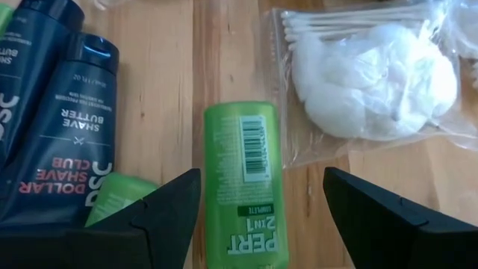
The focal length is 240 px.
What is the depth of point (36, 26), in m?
0.131
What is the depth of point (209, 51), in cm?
15.3
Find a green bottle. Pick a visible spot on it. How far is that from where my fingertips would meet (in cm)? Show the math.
Where the fingertips would meet: pixel (267, 175), depth ≈ 10.9 cm
Green bottle: pixel (246, 229), depth ≈ 10.2 cm
Ahead = object depth - fingertip depth = 10.2 - 10.9 = -0.7 cm
Right of the fingertips ≈ -0.9 cm
Down from the fingertips ≈ 2.1 cm
Distance = sqrt(ahead^2 + right^2 + down^2) = sqrt((-0.7)^2 + (-0.9)^2 + 2.1^2) = 2.4 cm
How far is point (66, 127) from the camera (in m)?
0.117
